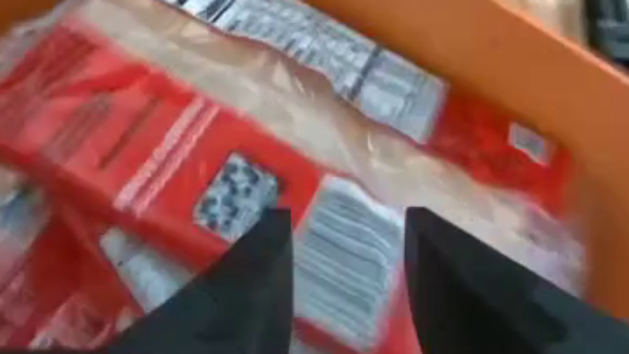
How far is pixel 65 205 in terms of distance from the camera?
150mm

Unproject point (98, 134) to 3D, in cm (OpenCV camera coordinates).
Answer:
(-5.7, -1.1, 14.7)

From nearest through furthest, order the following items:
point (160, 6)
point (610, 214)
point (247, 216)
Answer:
1. point (247, 216)
2. point (160, 6)
3. point (610, 214)

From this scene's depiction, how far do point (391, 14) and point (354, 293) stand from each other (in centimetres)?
9.4

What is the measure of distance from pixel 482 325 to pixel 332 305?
73 millimetres

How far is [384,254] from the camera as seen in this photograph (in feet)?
0.492

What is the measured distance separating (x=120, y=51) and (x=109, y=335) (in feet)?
0.257

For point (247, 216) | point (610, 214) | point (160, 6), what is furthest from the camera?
point (610, 214)

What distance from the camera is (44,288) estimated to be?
6.10 inches

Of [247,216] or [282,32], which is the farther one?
[282,32]

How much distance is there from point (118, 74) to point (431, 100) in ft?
0.314

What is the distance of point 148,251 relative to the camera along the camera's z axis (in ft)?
0.484

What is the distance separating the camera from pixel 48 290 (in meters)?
0.155

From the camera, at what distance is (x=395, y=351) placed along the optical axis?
14.3cm

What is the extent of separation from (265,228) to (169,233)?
0.180 ft

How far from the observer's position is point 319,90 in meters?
0.167

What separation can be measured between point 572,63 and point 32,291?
170mm

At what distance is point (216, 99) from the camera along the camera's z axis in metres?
0.157

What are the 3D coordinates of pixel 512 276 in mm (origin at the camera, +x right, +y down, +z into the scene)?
(26, 13, 77)

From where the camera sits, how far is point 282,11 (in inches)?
7.15

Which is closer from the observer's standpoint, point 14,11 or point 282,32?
point 282,32

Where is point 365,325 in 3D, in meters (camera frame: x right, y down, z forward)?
(0.012, 0.036, 0.143)

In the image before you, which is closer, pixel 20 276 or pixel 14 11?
pixel 20 276
